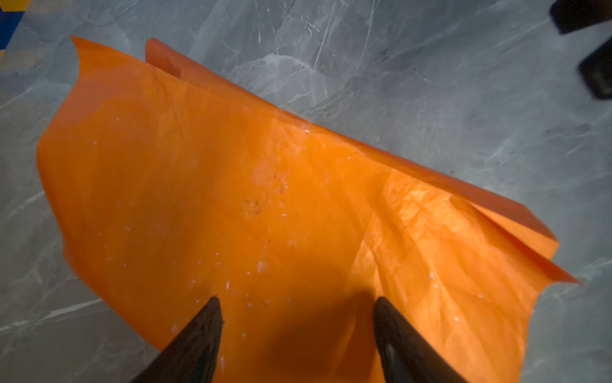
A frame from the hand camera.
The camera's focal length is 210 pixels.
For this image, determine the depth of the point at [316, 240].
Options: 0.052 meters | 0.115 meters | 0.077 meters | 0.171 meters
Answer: 0.115 meters
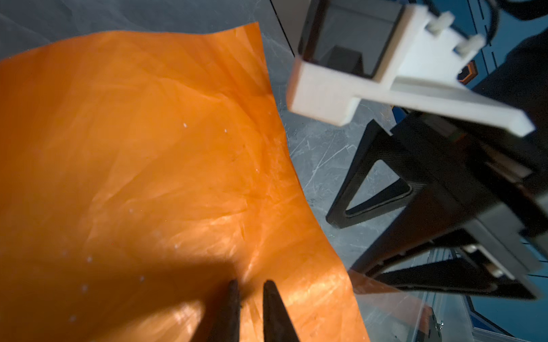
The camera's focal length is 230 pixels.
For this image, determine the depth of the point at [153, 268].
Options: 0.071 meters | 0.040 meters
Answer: 0.071 meters
